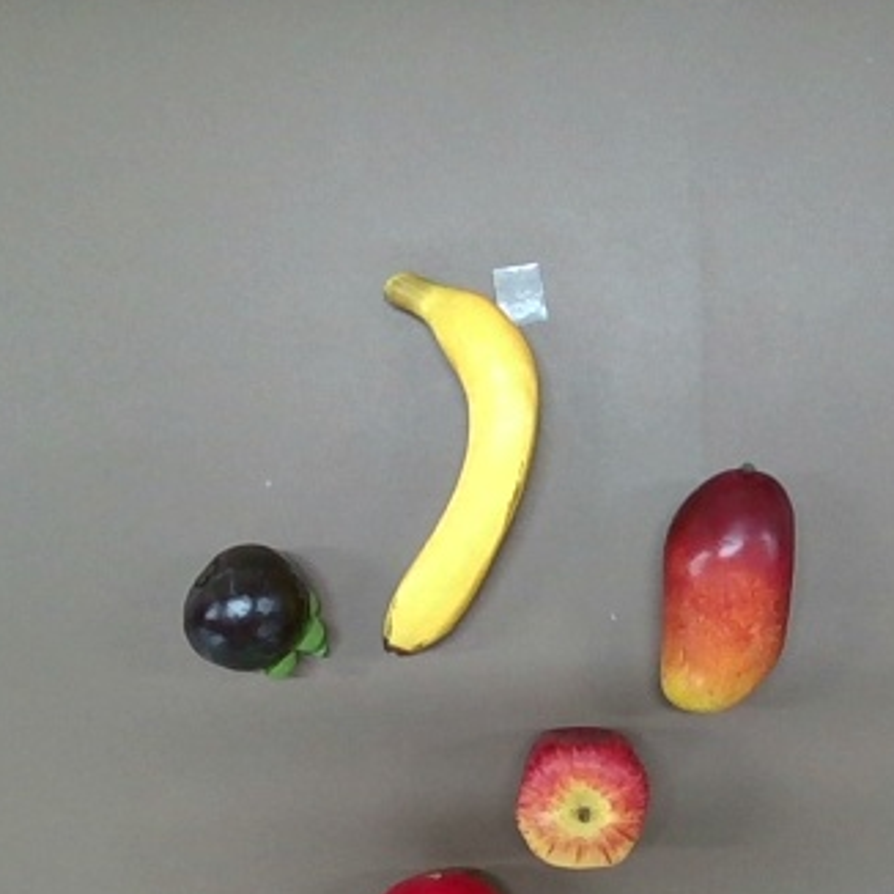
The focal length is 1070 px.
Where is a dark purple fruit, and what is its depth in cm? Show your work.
Pixel: (248, 604)
Opposite edges: (217, 555), (282, 676)
Size in the image = √((282 − 217)² + (676 − 555)²) = 137 px
Actual size ≈ 6.9 cm
Distance from the camera = focal length × actual size / size in the image = 1070 × 6.9 / 137 = 53.9 cm
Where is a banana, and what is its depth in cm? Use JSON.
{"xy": [486, 349], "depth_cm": 51.0}
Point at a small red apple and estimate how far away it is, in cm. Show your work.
Pixel: (585, 782)
Opposite edges: (582, 728), (582, 867)
Size in the image = 867 − 728 = 139 px
Actual size ≈ 6.5 cm
Distance from the camera = focal length × actual size / size in the image = 1070 × 6.5 / 139 = 50.0 cm
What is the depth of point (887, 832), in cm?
56.2
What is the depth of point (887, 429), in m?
0.544
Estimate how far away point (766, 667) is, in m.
0.514
